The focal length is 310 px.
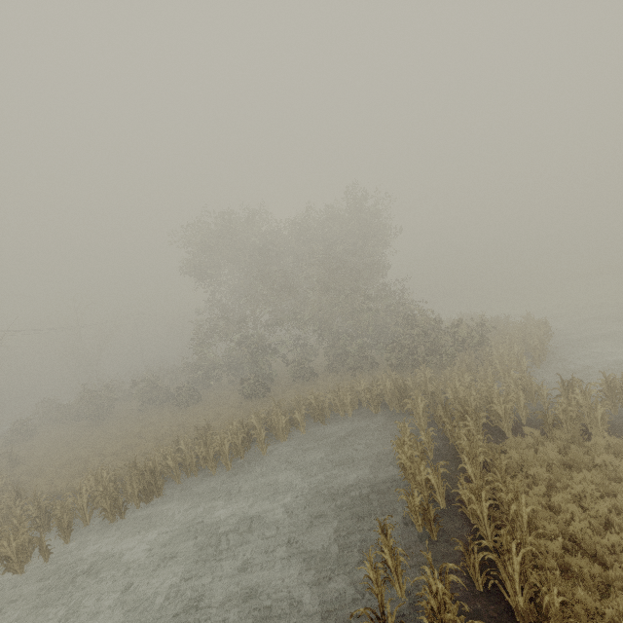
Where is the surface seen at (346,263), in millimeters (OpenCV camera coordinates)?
(2950, -4114, 26594)

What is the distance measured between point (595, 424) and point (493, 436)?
334 cm

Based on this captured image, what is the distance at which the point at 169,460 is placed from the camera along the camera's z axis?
1502 centimetres

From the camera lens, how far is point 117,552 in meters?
11.2

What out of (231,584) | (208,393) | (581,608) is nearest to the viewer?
(581,608)

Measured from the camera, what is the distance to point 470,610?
21.5 ft

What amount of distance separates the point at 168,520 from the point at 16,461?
1822 centimetres

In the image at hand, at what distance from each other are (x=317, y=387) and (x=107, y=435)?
1717cm

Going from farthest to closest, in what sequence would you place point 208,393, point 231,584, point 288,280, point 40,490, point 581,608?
point 208,393 → point 288,280 → point 40,490 → point 231,584 → point 581,608

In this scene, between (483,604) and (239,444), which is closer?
(483,604)

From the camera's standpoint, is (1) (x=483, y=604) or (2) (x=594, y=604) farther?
(1) (x=483, y=604)

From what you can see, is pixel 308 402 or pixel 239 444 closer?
pixel 239 444

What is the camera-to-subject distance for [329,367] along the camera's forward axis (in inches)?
1067

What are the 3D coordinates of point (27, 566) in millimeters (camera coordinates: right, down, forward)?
(-10583, 9493, 11617)

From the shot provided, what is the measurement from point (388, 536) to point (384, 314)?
20.1 metres

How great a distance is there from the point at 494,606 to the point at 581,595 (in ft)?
5.39

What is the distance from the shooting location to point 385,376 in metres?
17.9

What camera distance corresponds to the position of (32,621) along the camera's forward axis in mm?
9086

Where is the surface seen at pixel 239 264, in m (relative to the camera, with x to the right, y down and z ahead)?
(-7.14, -4.71, 31.09)

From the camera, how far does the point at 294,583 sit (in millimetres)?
8258

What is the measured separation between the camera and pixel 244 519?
11.4 m
